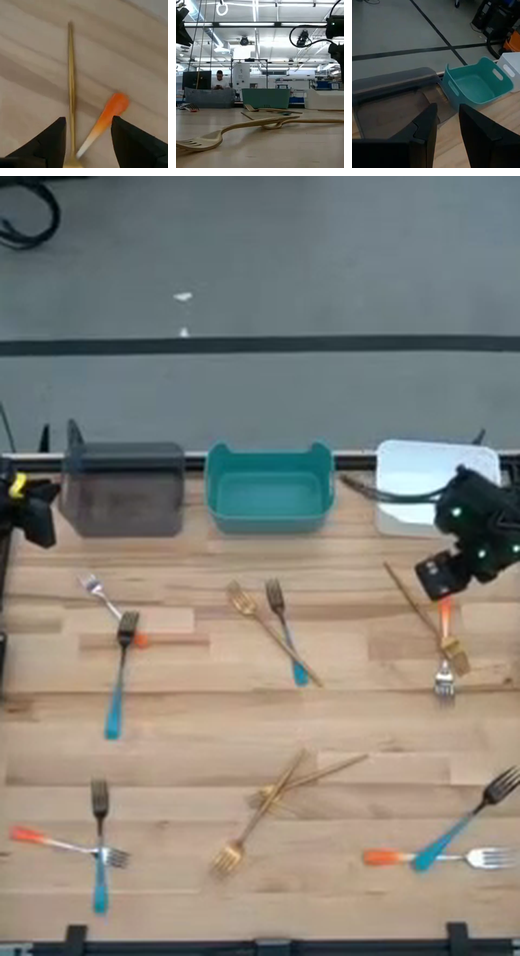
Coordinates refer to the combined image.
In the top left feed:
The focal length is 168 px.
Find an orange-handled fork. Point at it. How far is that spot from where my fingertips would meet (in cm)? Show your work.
Where the fingertips would meet: at (91, 122), depth: about 10.9 cm
Orange-handled fork: at (103, 121), depth: about 19.6 cm
Ahead = object depth - fingertip depth = 19.6 - 10.9 = 8.7 cm
Right of the fingertips: about 2.3 cm
Down from the fingertips: about 1.4 cm
Straight-line distance = sqrt(ahead^2 + right^2 + down^2) = sqrt(8.7^2 + 2.3^2 + 1.4^2) = 9.1 cm
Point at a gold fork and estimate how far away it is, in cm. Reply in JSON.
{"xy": [71, 98], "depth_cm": 19.9}
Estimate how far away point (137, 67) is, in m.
0.183
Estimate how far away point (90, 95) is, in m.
0.197
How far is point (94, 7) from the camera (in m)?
0.185
